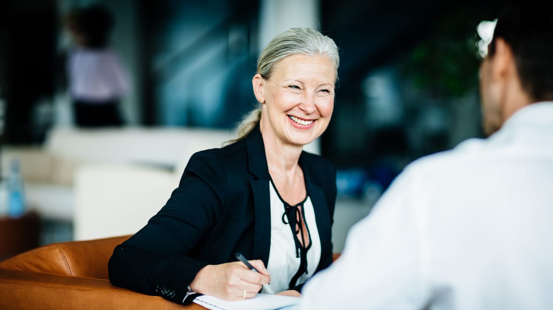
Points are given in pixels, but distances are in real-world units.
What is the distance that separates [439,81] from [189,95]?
4170 mm

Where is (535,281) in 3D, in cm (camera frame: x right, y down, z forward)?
(39, 19, 81)

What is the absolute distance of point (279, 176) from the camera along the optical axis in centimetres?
162

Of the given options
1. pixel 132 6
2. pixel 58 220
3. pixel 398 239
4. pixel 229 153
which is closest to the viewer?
pixel 398 239

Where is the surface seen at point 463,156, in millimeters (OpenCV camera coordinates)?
(294, 3, 837)

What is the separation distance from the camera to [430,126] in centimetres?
810

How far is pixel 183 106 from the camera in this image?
8.20 metres

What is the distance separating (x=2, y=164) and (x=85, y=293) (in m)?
4.31

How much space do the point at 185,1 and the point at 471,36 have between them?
4934mm

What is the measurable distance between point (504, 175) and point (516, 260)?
0.42ft

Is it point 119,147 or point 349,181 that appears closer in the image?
point 119,147

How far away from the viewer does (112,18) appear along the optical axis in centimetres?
745

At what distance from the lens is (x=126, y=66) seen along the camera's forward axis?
302 inches

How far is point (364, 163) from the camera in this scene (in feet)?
26.5

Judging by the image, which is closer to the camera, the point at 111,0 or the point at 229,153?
the point at 229,153

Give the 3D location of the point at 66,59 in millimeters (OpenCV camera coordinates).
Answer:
(-2495, -1141, 6311)

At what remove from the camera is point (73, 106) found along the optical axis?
6.10 metres

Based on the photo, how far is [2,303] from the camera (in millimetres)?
1286

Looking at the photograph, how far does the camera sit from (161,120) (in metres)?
8.21

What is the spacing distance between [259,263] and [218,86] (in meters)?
7.11

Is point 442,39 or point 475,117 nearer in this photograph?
point 442,39

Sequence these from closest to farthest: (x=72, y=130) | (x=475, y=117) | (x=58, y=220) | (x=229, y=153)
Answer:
(x=229, y=153)
(x=58, y=220)
(x=72, y=130)
(x=475, y=117)

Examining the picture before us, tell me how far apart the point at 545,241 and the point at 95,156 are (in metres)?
4.62
